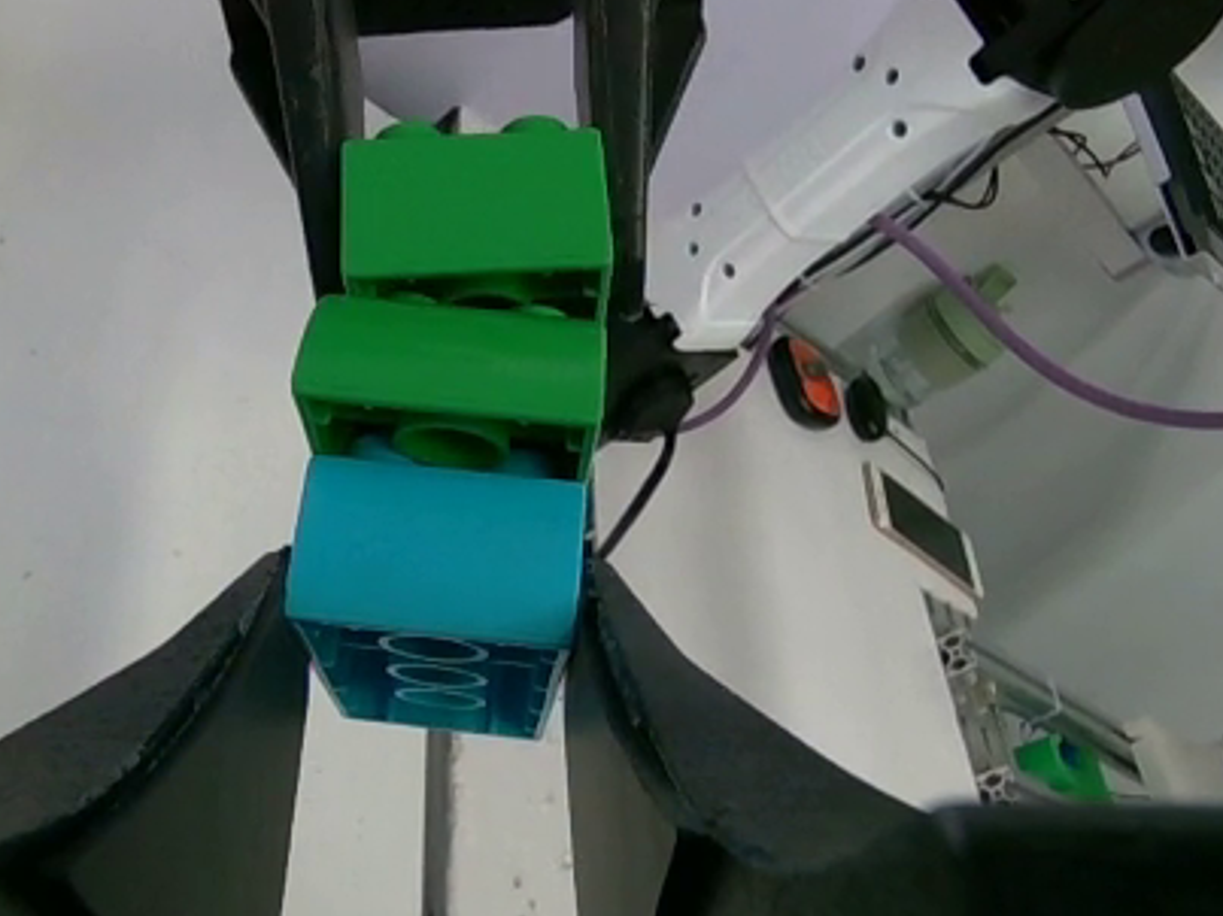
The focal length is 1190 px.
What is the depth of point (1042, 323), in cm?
117.7
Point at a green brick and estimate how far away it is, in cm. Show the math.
Pixel: (468, 386)
Edge pixels: (295, 371), (603, 401)
Apparent span = √((603 - 295)² + (401 - 371)²) = 309 px
Real span ≈ 3.2 cm
Depth = focal length · real span / apparent span = 1190 · 3.2 / 309 = 12.3 cm
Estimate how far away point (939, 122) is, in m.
0.482
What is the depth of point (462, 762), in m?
0.546
